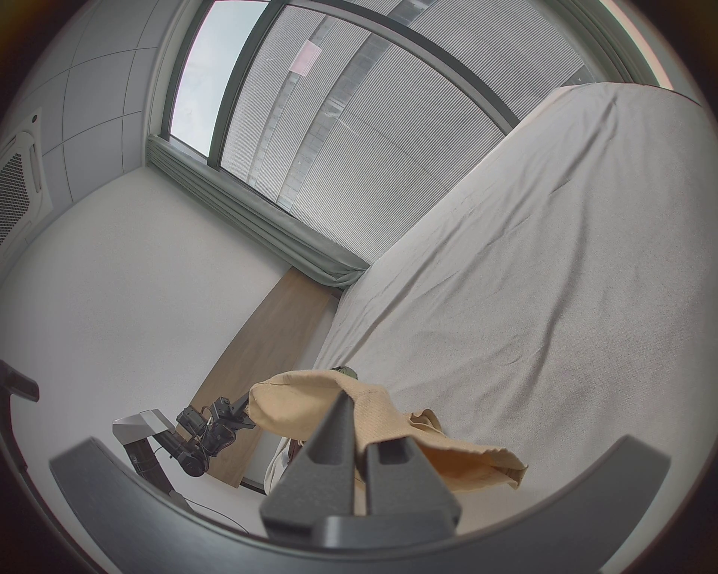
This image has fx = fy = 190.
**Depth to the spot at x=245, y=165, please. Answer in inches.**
roughly 49.8 in

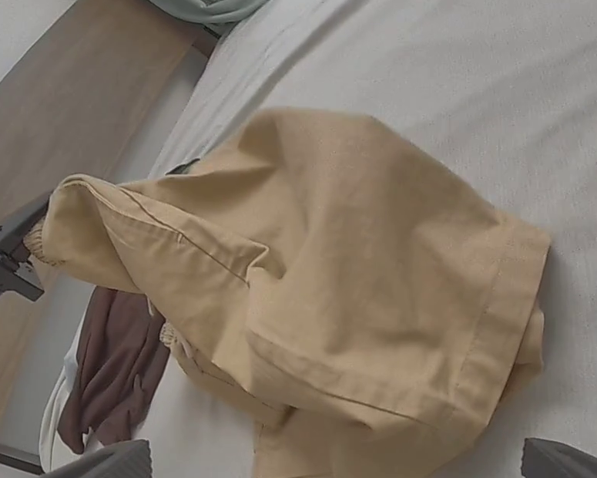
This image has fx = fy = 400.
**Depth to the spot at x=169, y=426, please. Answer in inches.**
roughly 15.3 in

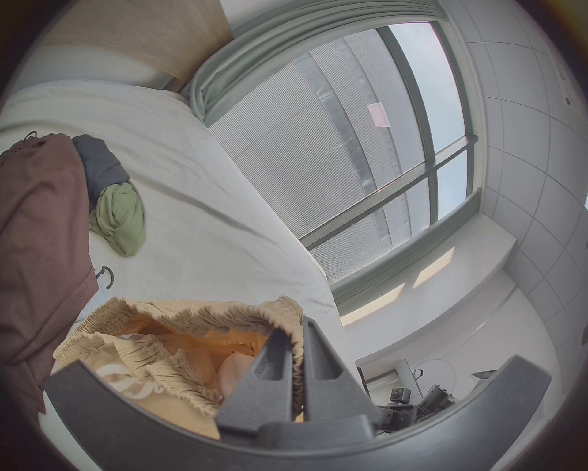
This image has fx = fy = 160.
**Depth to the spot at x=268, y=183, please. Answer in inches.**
roughly 49.2 in

